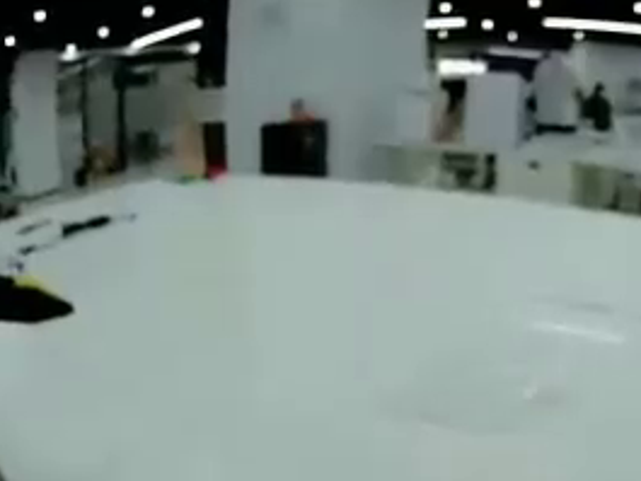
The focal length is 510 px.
What's the depth of the surface at column 547, row 192 in this frame (inches)?
89.7 inches
How do the surface at column 347, row 66 and the surface at column 122, row 95 compare, which is closer to the camera?
the surface at column 347, row 66
quick q: the surface at column 453, row 228 farther from cam than the surface at column 419, row 421?
yes
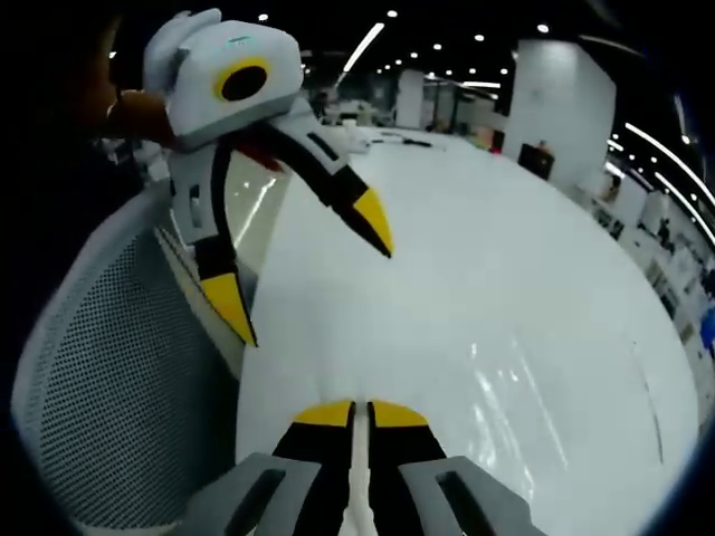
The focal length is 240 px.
What's the depth of the surface at column 235, row 283 in this frame (inches)?
4.8 inches
How do the surface at column 408, row 194 and the surface at column 437, row 98 compare, which is closer to the camera?
the surface at column 408, row 194
quick q: the surface at column 483, row 211 farther from cam than the surface at column 364, row 241?
yes
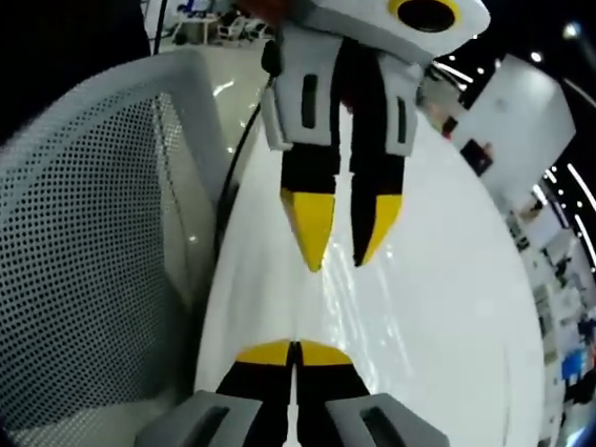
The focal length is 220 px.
What's the depth of the surface at column 295, row 98 in this frame (inches)?
3.5 inches
How do the surface at column 435, row 304 and the surface at column 249, row 336 compare, which is closer to the camera?
the surface at column 249, row 336
quick q: the surface at column 206, row 279 farther from cam than the surface at column 324, row 275?
no
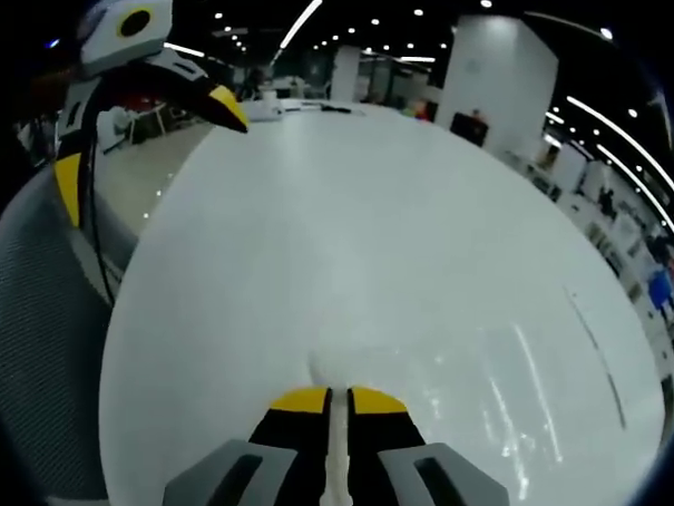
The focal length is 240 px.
What's the depth of the surface at column 418, row 273 in this frame (inches)?
8.8 inches
How do the surface at column 303, row 400 and the surface at column 242, row 268 compare, which is closer to the camera?
the surface at column 303, row 400
quick q: the surface at column 496, row 356 farther from cam than the surface at column 495, row 280?
no
